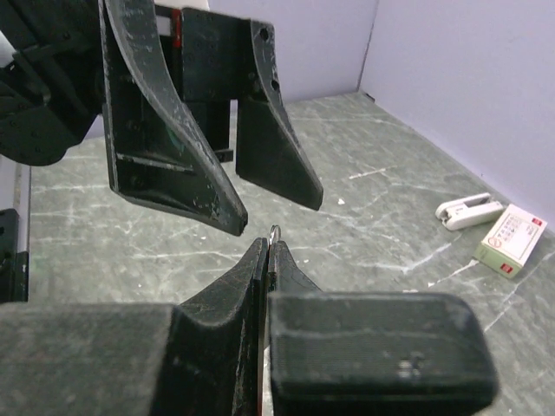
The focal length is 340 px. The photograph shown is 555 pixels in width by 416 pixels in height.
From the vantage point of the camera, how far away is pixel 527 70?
1.717 feet

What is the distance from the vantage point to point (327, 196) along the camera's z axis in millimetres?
556

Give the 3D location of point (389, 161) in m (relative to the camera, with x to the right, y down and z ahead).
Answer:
(0.198, -0.083, 0.639)

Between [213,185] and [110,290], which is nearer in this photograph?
[213,185]

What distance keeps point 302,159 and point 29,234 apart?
0.442m

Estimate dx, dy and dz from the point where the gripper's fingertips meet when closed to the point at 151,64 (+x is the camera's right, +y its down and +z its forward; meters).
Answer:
(-0.060, -0.083, 0.010)

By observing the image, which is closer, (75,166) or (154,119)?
(154,119)

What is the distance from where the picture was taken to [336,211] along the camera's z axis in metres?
0.531

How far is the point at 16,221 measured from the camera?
461 mm

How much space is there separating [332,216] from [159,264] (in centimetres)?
25.7

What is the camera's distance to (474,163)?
64.9cm

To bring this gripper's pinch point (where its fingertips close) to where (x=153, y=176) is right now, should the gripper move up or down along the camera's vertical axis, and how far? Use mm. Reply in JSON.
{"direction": "up", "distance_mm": 33}

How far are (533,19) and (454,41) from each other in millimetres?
133

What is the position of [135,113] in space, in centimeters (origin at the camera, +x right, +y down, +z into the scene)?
(-7.7, -4.8, 17.6)

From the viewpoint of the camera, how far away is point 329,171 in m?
0.604

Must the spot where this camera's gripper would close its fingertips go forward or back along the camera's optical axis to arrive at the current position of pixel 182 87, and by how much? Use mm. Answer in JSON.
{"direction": "forward", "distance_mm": 48}

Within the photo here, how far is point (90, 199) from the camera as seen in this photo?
50.9cm

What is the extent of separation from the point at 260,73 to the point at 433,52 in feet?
1.937

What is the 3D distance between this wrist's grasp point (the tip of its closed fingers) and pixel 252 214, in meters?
0.366

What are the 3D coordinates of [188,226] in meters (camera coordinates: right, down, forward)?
(-0.136, 0.030, 0.485)

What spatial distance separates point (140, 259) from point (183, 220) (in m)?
0.082

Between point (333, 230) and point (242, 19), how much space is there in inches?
13.53

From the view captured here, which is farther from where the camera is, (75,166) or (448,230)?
(75,166)

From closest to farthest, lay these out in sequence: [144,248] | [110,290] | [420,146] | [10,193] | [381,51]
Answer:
[110,290]
[144,248]
[10,193]
[420,146]
[381,51]

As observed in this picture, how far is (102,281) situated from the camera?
1.349 ft

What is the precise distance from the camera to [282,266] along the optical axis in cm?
10.7

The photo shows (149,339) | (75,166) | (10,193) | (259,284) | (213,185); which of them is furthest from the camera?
(75,166)
